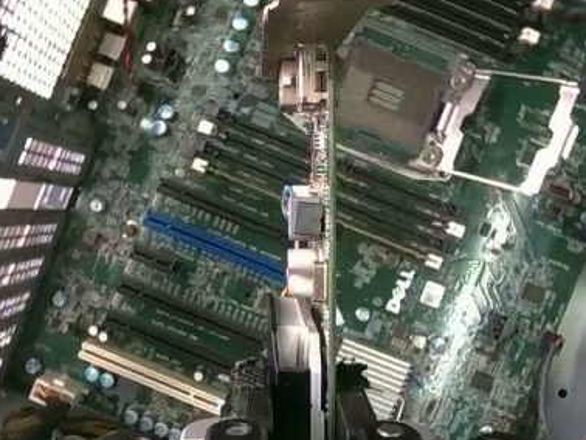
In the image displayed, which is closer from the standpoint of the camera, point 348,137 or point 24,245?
point 24,245

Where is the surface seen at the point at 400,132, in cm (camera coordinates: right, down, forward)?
(6.1, -5.0, 35.0)

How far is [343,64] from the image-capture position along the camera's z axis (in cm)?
34.9

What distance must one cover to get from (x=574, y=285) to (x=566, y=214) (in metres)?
0.041

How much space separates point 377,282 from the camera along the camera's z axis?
35.4 cm

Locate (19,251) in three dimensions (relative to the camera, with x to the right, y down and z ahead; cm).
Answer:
(-13.5, 1.6, 29.4)

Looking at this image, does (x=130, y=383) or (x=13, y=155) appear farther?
(x=130, y=383)

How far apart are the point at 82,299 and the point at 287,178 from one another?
137mm

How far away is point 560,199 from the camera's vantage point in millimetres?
348

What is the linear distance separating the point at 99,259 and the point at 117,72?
0.108 m

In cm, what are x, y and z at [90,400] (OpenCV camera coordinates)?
(-11.7, 10.5, 35.0)

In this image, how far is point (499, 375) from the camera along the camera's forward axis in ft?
1.170

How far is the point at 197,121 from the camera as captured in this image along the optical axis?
1.139 ft

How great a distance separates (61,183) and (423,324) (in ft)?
0.708

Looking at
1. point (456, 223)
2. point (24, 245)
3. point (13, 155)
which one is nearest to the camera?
point (13, 155)

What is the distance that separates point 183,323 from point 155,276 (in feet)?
0.102

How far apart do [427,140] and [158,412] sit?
0.219 m

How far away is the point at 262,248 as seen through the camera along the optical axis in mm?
350

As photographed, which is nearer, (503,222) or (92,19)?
(92,19)

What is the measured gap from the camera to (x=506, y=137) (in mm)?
355

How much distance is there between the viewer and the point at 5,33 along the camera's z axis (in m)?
0.241

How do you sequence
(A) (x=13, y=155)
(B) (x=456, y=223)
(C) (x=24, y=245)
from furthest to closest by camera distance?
(B) (x=456, y=223), (C) (x=24, y=245), (A) (x=13, y=155)

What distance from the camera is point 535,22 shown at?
0.339 m
